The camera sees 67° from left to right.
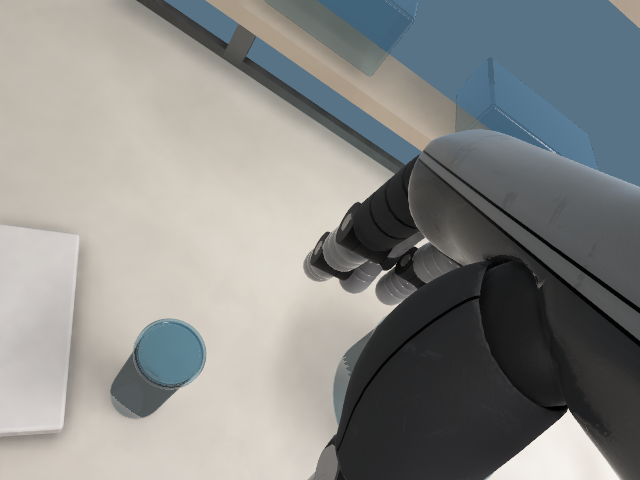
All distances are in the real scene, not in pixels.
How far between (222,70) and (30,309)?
652 mm

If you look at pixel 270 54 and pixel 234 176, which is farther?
pixel 270 54

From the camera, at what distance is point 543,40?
1.107m

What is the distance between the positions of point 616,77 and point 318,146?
0.722 meters

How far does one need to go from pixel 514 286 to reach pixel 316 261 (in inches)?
6.28

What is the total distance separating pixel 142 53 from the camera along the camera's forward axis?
3.025 feet

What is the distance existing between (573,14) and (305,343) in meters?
0.923

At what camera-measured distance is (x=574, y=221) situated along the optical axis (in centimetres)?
9.4

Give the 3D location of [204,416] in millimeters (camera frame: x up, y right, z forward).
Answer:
(-227, -149, 622)

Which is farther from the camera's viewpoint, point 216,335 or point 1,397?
point 216,335

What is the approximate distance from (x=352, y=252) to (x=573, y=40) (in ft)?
3.688

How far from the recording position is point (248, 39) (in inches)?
48.24

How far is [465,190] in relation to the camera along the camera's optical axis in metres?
0.129

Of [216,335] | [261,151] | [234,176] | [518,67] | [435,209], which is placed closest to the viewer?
[435,209]

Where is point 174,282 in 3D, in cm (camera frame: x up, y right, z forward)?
(-6.2, -21.1, 70.1)

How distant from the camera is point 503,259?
11.1cm

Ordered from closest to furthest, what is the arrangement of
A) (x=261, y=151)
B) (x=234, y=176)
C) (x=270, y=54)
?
(x=234, y=176) < (x=261, y=151) < (x=270, y=54)

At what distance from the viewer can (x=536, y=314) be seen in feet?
0.307

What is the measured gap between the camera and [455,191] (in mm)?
133

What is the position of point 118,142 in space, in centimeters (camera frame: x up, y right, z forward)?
(15.8, -32.6, 78.1)

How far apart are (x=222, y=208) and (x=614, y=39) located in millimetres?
944

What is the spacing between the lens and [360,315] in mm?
859

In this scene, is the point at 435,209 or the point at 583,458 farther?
the point at 583,458
